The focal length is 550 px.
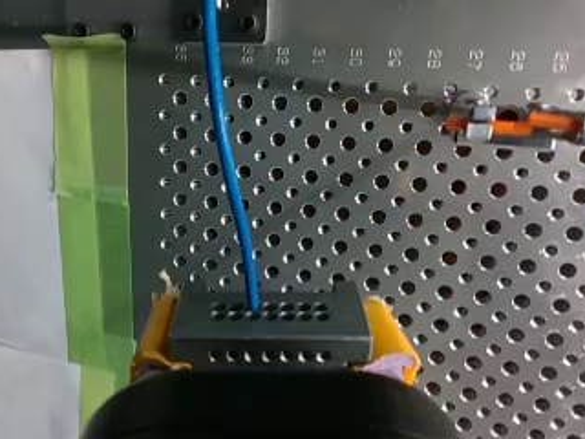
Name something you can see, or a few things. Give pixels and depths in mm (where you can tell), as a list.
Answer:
- dark connector block [271, 324]: 111 mm
- blue cable [229, 165]

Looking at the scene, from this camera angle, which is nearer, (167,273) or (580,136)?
(580,136)

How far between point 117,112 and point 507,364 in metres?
0.27

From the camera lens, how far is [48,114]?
0.34m

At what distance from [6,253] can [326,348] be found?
0.33 metres

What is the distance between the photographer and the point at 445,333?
1.055 ft

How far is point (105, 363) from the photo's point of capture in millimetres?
372

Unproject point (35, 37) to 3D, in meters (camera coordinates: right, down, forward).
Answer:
(-0.157, -0.111, 0.334)

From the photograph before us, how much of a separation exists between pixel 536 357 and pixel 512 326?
23 millimetres

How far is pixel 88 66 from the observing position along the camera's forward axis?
32.9 centimetres

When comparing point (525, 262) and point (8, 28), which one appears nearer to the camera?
point (525, 262)

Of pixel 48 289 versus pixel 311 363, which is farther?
pixel 48 289

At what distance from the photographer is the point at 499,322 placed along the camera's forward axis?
31.4 cm

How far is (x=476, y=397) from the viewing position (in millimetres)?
327

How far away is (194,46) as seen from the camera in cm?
31.3

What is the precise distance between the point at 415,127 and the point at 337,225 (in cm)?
6.9

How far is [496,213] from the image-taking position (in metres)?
0.30

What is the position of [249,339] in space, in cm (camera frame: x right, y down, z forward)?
(-0.8, 2.4, 10.7)
